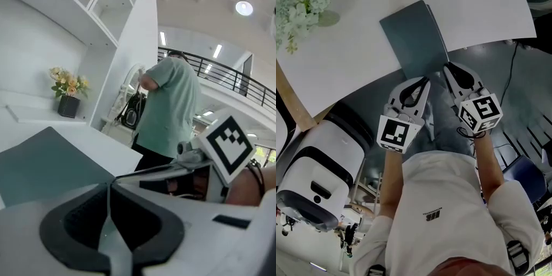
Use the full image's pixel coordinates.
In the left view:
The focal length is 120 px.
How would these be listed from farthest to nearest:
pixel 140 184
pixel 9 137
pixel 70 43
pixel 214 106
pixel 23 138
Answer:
pixel 214 106 > pixel 70 43 > pixel 23 138 > pixel 9 137 > pixel 140 184

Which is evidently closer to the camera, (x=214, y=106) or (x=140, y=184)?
(x=140, y=184)

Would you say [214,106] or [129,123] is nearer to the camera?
[129,123]

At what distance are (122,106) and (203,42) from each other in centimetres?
524.2

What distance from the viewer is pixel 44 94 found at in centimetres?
50.2

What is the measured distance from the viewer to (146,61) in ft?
5.607

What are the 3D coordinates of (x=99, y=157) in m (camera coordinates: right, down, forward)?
(-0.133, 0.071, 0.388)

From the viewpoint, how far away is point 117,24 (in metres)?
0.528

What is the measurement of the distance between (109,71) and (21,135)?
570 mm

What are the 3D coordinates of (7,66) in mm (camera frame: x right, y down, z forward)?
(-557, -315, 248)

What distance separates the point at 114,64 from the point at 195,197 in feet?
3.972

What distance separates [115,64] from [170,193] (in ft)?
3.976

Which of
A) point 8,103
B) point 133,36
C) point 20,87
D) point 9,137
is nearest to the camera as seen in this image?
point 9,137

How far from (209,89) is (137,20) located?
373.0 cm

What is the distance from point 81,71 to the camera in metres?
0.641

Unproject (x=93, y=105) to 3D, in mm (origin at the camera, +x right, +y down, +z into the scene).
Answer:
(-262, -199, 645)

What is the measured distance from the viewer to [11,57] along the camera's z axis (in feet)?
0.796

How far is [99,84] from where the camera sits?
0.622 m

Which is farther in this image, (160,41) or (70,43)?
(160,41)

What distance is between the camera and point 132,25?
94.4 centimetres

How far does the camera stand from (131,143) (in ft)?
3.966

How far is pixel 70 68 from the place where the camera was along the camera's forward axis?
58.3 cm

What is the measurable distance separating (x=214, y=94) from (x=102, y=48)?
4.414 m
